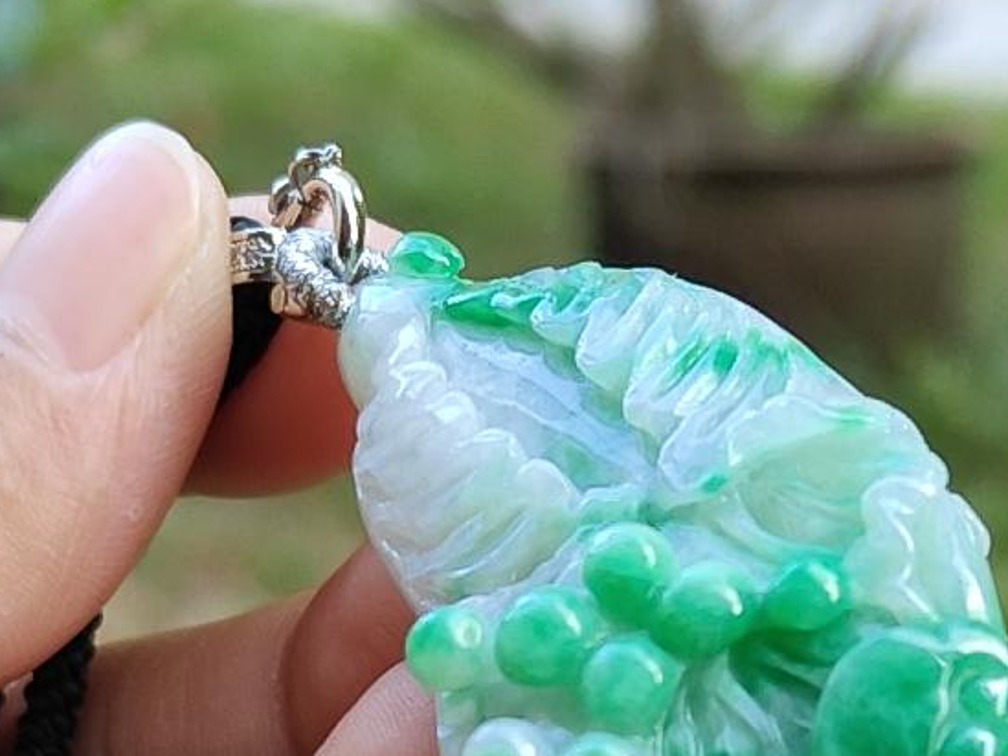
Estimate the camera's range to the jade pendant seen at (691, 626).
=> 9.2 in.
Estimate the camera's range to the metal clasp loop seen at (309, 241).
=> 10.2 in.
